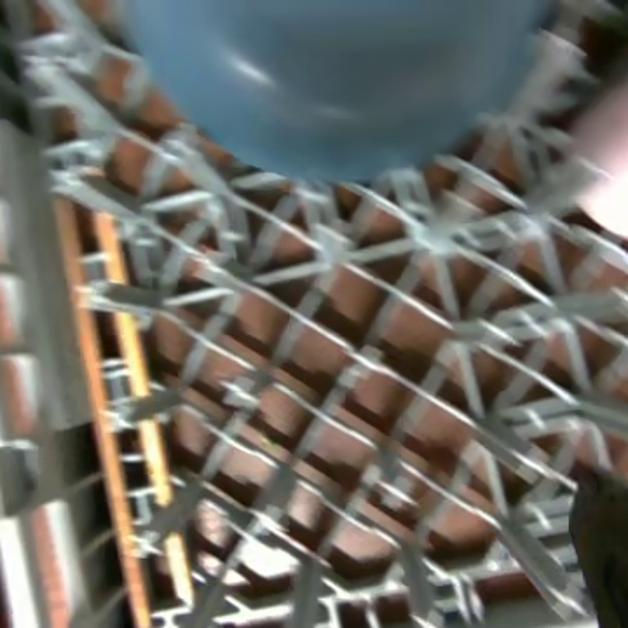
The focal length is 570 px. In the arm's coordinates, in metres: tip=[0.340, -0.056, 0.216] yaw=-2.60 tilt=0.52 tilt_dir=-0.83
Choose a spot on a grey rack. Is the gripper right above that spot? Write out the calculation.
Grey rack: pixel (546, 293)
Where the gripper would land: (330, 405)
Gap right in the image: about 0.114 m
Gap up in the image: about 0.060 m
Image right, in the arm's axes = (cos(yaw), sin(yaw)) = (cos(-2.60), sin(-2.60)) = (-0.857, -0.516)
Image up, in the arm's axes = (-sin(yaw), cos(yaw)) = (0.516, -0.857)
Move = gap right * image right + gap up * image up = 0.114 * (-0.857, -0.516) + 0.060 * (0.516, -0.857) = (-0.067, -0.110) m
New position = tip + move = (0.340, -0.056) + (-0.067, -0.110) = (0.273, -0.166) m
Length of the move = sqrt((-0.067)^2 + (-0.110)^2) = 0.129 m
Lined up (within 0.02 m)? 0.129 >= 0.02, so no
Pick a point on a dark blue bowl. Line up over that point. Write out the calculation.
Dark blue bowl: pixel (337, 88)
Where the gripper would land: (330, 405)
Gap right in the image: about 0.006 m
Gap up in the image: about 0.134 m
Image right, in the arm's axes = (cos(yaw), sin(yaw)) = (cos(-2.60), sin(-2.60)) = (-0.857, -0.516)
Image up, in the arm's axes = (-sin(yaw), cos(yaw)) = (0.516, -0.857)
Move = gap right * image right + gap up * image up = 0.006 * (-0.857, -0.516) + 0.134 * (0.516, -0.857) = (0.064, -0.118) m
New position = tip + move = (0.340, -0.056) + (0.064, -0.118) = (0.404, -0.174) m
Length of the move = sqrt(0.064^2 + (-0.118)^2) = 0.134 m
Lined up before moving (within 0.02 m)? 0.134 >= 0.02, so no
